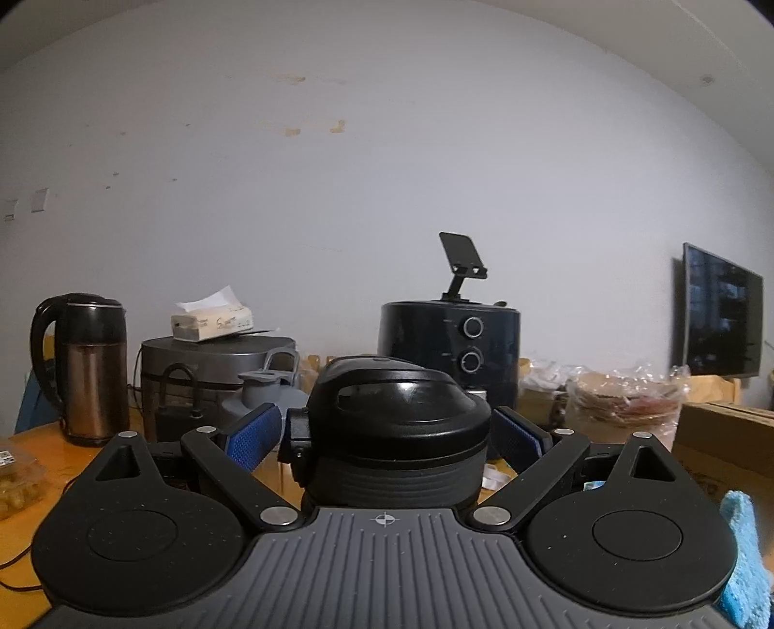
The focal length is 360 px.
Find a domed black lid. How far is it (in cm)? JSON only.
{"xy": [396, 436], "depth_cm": 10.0}
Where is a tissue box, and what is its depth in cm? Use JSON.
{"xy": [212, 319], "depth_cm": 52.6}
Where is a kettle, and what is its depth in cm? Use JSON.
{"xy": [91, 367], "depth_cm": 46.8}
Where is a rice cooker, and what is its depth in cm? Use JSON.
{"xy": [212, 363], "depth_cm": 45.0}
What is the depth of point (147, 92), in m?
0.879
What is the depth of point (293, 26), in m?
0.934
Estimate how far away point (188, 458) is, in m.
0.083
